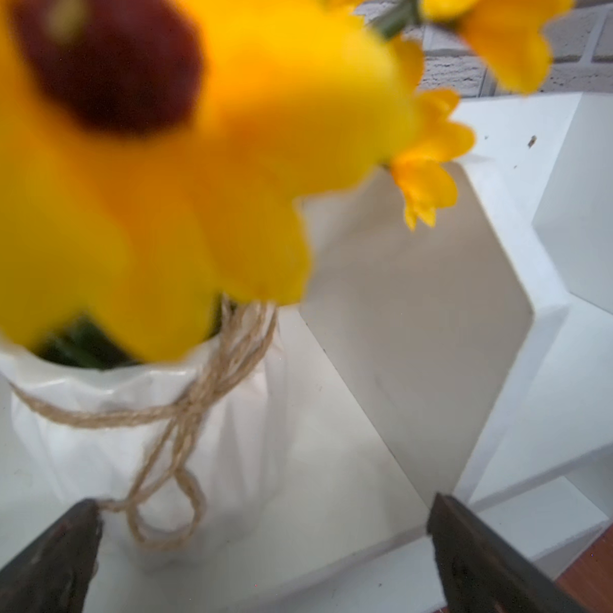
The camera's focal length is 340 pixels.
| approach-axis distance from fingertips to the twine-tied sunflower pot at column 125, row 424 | 0.7 centimeters |
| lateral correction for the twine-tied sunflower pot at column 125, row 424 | left |
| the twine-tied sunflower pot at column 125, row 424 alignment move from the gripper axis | left: 3.9 centimeters, up: 2.1 centimeters |
